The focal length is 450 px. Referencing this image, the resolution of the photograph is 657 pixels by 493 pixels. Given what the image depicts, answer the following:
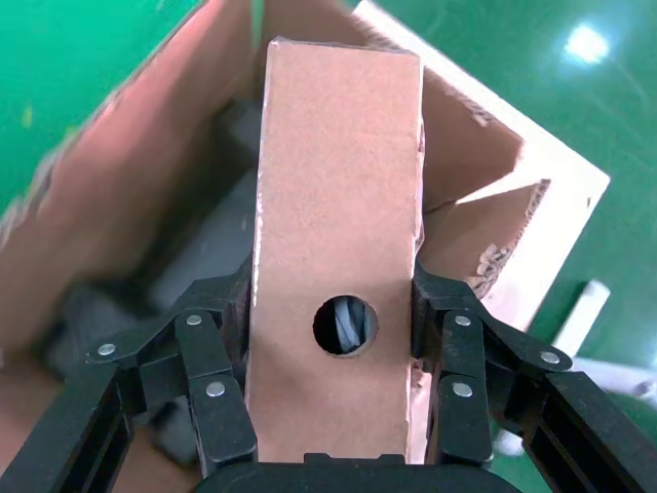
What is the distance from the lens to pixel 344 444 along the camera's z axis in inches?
5.24

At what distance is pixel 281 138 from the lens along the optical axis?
0.138 m

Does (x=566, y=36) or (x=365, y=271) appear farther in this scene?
(x=566, y=36)

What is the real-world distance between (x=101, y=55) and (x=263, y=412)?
20.63 inches

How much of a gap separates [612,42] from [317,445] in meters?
0.698

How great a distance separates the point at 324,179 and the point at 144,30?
19.42 inches

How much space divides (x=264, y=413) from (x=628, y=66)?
70.3cm

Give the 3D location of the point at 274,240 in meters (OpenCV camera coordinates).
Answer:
(-0.017, -0.002, 0.135)

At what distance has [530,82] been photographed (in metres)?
0.592

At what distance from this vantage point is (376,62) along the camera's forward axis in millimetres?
143

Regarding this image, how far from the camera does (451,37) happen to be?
57.8 cm

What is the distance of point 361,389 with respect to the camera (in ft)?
0.443

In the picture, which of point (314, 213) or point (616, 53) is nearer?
point (314, 213)

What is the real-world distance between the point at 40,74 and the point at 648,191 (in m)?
0.772

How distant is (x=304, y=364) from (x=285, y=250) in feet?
0.114

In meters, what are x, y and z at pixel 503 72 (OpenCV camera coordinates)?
(0.224, -0.224, 0.587)

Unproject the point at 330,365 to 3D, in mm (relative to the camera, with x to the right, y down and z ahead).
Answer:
(0, 36, 134)

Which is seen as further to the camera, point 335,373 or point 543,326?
point 543,326

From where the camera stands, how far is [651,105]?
618mm

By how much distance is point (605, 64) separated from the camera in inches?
24.04

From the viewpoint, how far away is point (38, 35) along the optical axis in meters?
0.495
